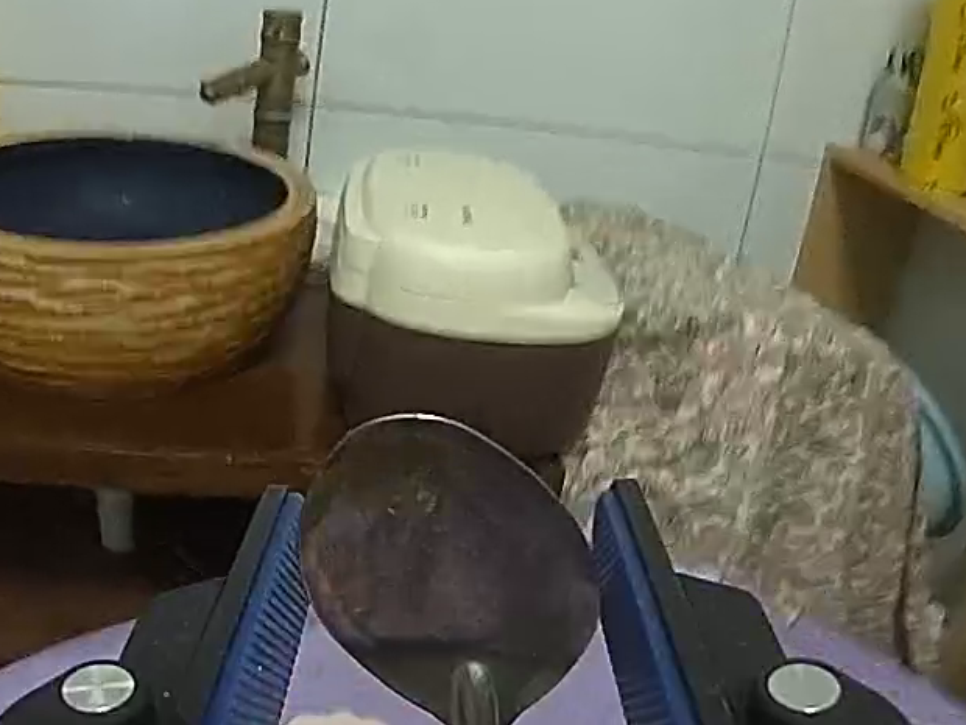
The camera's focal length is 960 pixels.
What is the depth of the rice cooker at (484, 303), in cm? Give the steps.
Physical size ≈ 21.9 cm
Opposite edges: (331, 274), (615, 329)
Size in the image = √((615 − 331)² + (329 − 274)²) = 289 px
Distance = focal length × physical size ÷ size in the image = 960 × 21.9 ÷ 289 = 72.7 cm
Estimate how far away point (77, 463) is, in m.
0.684
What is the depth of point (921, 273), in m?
1.289
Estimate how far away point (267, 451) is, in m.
0.721
